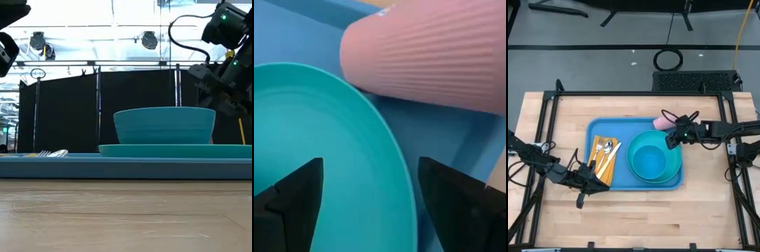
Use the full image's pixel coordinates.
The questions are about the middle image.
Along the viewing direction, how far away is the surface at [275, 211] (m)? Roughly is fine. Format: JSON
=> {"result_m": 0.06}
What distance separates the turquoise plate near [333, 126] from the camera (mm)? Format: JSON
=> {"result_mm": 196}
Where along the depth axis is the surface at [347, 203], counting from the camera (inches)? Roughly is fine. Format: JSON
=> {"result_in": 7}
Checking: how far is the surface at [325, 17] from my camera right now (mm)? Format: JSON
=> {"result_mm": 231}
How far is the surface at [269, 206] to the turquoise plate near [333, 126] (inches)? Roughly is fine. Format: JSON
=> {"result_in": 6}
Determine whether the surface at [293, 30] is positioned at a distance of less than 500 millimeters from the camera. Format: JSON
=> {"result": true}
